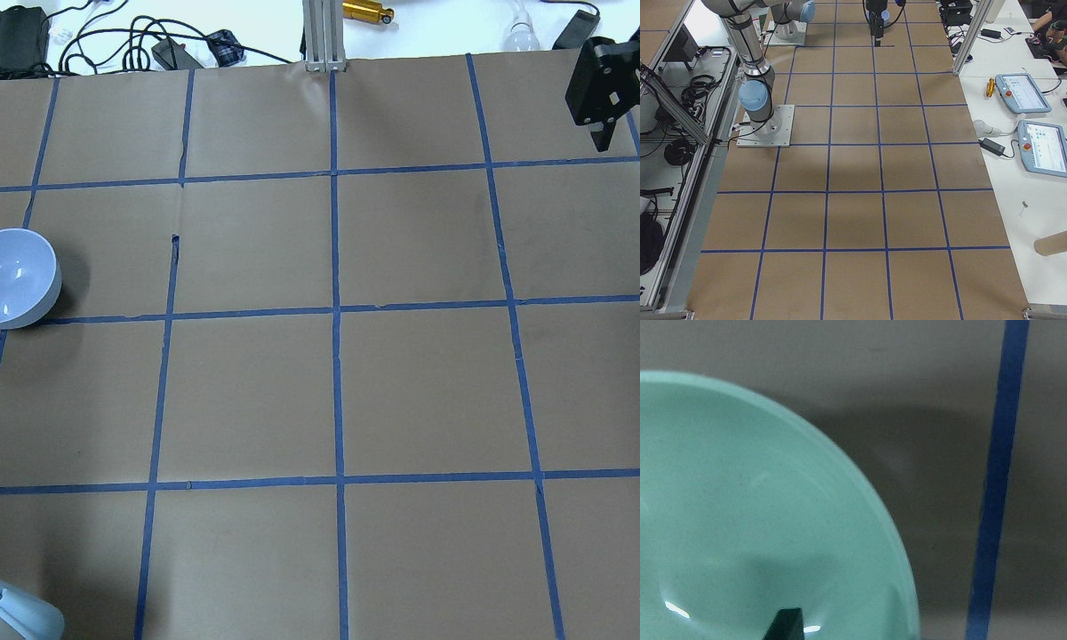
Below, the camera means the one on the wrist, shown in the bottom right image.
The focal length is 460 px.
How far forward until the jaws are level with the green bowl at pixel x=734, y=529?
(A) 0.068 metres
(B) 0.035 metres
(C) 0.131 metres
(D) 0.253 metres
(B) 0.035 metres
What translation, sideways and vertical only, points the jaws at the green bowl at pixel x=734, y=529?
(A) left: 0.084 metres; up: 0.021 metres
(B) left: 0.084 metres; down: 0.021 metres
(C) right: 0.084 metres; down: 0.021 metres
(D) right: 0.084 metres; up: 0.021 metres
(A) left: 0.084 metres; up: 0.021 metres
